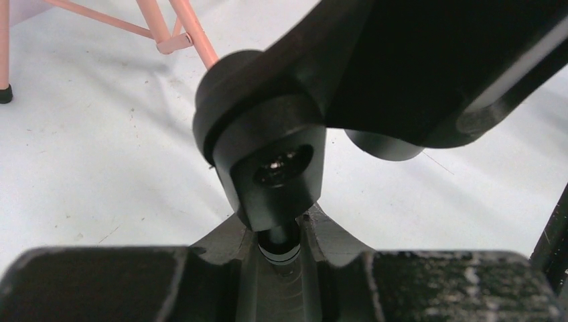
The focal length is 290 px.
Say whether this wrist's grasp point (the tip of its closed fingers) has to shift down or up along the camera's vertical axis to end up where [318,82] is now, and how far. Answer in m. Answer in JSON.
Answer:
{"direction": "up", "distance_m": 0.036}

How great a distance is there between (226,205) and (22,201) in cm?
21.3

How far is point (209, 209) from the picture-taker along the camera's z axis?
292mm

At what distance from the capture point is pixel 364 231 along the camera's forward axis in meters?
0.280

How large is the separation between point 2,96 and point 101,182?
0.186 m

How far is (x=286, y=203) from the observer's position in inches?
3.13

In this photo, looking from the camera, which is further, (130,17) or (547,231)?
(130,17)

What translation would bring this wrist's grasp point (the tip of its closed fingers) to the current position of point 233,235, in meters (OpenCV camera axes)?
(-0.015, 0.004, -0.060)

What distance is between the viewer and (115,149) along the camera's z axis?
1.073ft

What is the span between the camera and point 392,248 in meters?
0.273

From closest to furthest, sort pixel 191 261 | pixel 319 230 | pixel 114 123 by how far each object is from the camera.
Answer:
pixel 191 261
pixel 319 230
pixel 114 123

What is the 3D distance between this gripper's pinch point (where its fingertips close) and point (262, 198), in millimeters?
77

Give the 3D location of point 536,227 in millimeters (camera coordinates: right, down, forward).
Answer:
(248, 65, 283)

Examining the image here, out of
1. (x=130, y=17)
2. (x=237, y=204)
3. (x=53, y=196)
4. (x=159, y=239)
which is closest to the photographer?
(x=237, y=204)

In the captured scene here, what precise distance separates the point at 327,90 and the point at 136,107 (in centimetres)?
35.6

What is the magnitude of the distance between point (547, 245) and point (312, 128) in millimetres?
340

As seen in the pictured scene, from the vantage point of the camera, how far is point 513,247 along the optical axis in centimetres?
27.3

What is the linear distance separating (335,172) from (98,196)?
0.251 meters

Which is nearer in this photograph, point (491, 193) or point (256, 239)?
point (256, 239)

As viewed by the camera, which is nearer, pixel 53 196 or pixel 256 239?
pixel 256 239

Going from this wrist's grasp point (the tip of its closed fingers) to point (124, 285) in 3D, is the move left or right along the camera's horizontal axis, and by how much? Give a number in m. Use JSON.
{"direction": "left", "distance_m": 0.016}

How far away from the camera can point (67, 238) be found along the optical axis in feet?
0.913

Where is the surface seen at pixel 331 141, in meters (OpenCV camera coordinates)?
(0.051, -0.023, 0.330)

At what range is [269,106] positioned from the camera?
58 mm

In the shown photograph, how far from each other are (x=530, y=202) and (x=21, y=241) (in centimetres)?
51.1

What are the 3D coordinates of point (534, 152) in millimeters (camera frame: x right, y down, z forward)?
(281, -10, 323)

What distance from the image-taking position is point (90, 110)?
1.164 feet
